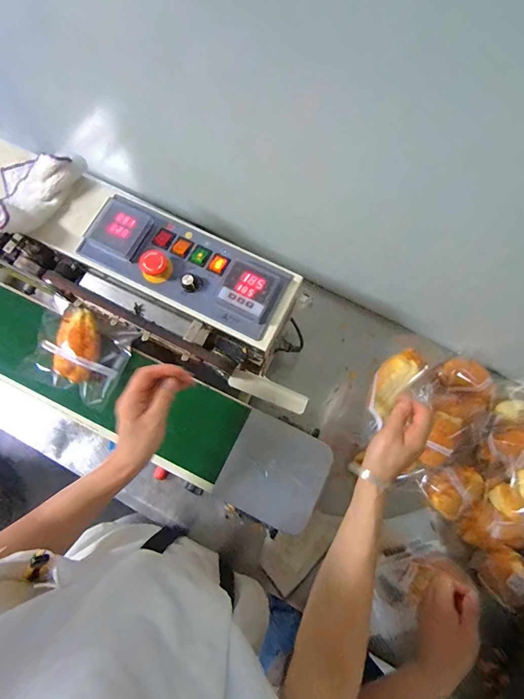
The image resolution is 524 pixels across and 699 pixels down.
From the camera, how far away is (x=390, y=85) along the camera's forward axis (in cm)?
63.2

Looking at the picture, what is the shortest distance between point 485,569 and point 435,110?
82.8cm

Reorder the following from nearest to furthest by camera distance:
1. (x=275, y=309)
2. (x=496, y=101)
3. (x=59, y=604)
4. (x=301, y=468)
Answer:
1. (x=59, y=604)
2. (x=275, y=309)
3. (x=301, y=468)
4. (x=496, y=101)

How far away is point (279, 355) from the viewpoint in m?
0.796

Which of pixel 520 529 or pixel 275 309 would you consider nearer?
pixel 275 309

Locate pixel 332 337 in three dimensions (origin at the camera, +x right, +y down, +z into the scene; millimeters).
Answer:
(155, -27, 775)

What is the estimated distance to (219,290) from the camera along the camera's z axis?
0.507m

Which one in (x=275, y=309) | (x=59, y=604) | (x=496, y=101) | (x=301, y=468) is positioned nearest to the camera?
(x=59, y=604)

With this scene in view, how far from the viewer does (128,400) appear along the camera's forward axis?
419 millimetres

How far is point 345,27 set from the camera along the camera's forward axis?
1.868 feet

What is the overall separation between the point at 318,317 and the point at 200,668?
63.4cm

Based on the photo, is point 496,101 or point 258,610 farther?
point 496,101

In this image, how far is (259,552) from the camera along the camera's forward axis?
679 millimetres

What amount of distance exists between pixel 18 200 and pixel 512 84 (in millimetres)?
868

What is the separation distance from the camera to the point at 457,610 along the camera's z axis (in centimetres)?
45.8

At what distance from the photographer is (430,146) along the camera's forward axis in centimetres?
72.1

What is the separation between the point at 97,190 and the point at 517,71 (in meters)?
0.765

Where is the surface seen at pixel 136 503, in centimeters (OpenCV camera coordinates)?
(-24.4, 29.8, 68.7)

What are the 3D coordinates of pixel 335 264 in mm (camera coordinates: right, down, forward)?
(158, -183, 758)

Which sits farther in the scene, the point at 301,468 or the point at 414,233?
the point at 414,233

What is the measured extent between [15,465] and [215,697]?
4.441 feet

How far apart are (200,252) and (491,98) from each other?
24.97 inches

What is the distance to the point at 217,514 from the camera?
26.92 inches
